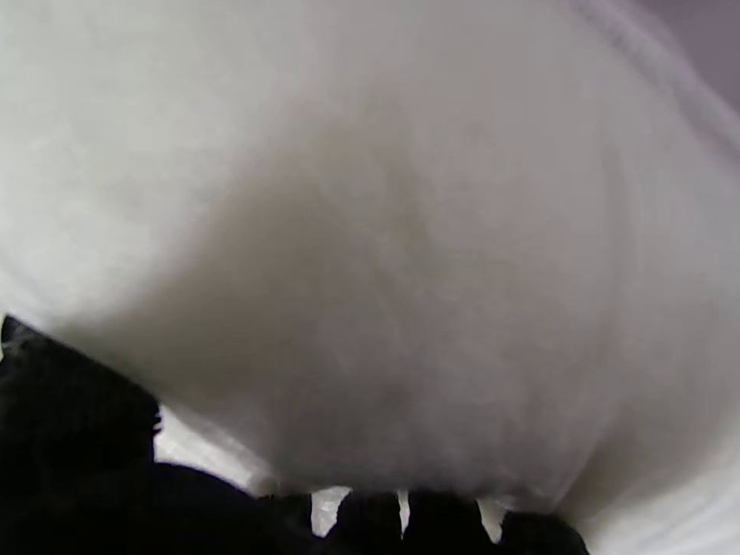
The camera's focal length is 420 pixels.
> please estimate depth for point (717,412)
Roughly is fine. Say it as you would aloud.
nine centimetres
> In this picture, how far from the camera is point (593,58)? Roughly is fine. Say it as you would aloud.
eight centimetres
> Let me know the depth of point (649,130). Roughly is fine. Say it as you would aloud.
eight centimetres
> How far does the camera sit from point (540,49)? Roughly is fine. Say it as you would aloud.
eight centimetres
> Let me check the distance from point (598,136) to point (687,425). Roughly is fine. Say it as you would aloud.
seven centimetres
